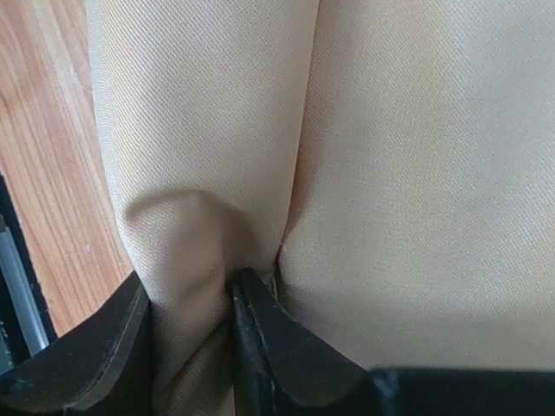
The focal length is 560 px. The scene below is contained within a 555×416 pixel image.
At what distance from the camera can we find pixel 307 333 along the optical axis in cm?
9.8

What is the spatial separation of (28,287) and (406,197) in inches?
7.02

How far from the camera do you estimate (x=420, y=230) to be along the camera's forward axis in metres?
0.12

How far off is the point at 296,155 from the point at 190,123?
30mm

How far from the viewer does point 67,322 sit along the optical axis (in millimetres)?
207

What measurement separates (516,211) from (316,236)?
0.141 ft

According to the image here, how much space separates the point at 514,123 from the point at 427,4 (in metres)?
0.03

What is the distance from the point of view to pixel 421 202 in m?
0.12

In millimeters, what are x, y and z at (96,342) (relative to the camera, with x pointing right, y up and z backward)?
(-30, -22, -89)

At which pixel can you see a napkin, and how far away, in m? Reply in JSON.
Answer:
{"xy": [493, 103], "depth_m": 0.115}

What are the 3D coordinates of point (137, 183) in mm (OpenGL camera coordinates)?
(-31, 5, -118)

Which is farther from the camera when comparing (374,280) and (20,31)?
(20,31)

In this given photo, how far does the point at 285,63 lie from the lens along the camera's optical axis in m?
0.12

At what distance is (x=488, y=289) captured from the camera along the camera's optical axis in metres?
0.12

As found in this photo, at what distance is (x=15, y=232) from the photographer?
0.23 meters

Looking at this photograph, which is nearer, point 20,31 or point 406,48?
point 406,48

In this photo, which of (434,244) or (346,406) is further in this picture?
(434,244)

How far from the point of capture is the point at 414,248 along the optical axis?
12.6cm
